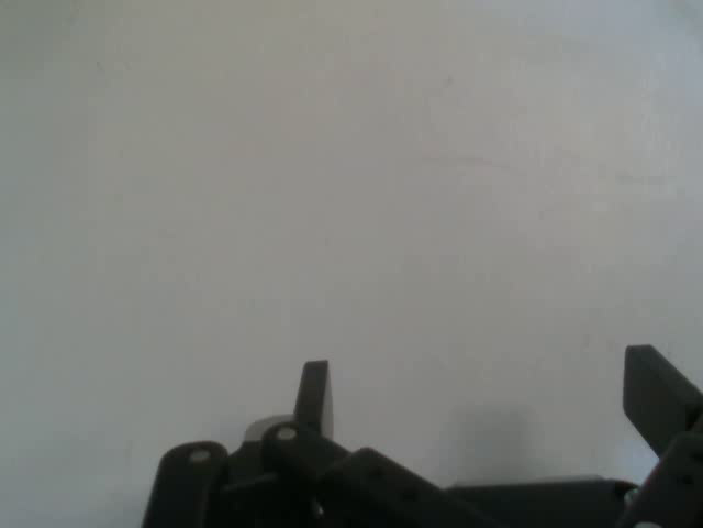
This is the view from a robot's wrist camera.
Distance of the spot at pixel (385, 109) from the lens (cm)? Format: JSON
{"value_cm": 28.9}
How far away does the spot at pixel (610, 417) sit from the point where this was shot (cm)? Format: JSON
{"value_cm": 26.9}
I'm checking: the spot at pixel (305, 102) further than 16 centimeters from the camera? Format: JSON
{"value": true}
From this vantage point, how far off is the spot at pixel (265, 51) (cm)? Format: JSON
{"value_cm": 29.5}
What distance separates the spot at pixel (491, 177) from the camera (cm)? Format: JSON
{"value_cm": 28.2}
